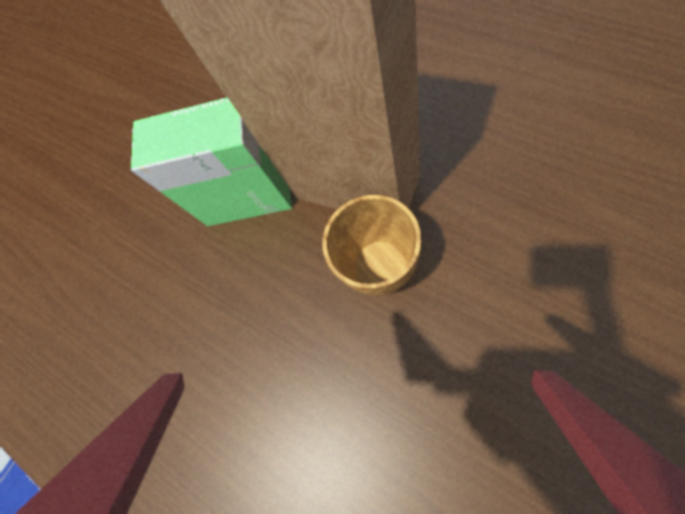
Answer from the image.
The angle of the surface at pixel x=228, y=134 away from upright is 90 degrees.
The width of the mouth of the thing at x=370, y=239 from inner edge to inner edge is 5.3 cm.
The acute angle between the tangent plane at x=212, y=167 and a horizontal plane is 90 degrees.
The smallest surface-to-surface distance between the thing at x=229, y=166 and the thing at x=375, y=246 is 5.9 cm.
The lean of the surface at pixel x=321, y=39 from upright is 0 degrees.
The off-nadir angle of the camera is 21 degrees.
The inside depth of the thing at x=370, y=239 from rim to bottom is 5.5 cm.
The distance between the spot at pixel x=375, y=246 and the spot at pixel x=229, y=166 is 11.3 cm.
